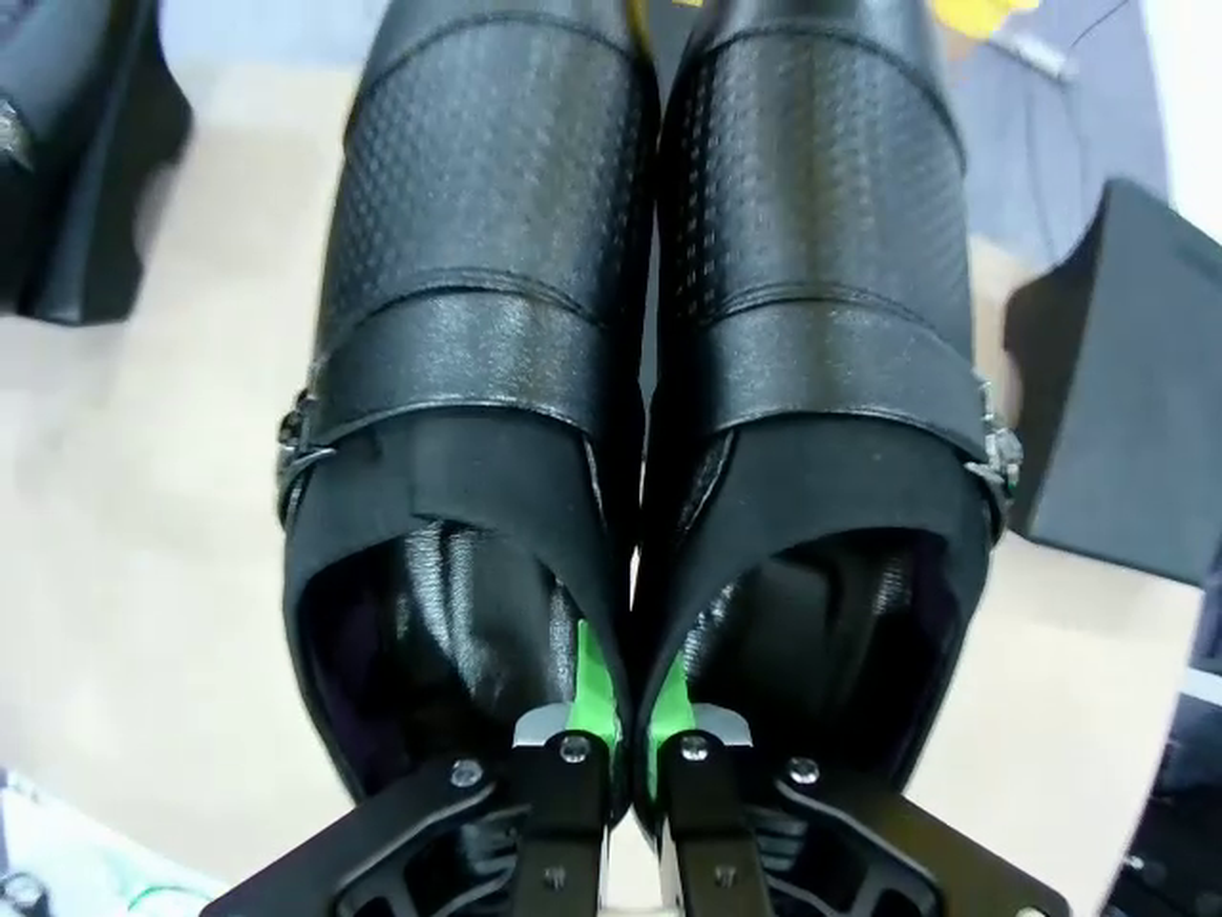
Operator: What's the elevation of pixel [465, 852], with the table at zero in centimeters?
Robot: ~32.5 centimeters
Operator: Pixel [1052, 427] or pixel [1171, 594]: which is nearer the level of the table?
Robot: pixel [1171, 594]
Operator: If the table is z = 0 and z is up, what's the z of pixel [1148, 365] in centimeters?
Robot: ~9.0 centimeters
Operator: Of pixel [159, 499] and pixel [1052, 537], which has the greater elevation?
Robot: pixel [1052, 537]
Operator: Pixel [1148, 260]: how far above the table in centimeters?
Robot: ~10.6 centimeters
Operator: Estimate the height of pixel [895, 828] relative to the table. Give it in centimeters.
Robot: ~33.4 centimeters
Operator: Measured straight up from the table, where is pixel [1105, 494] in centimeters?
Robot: ~6.7 centimeters
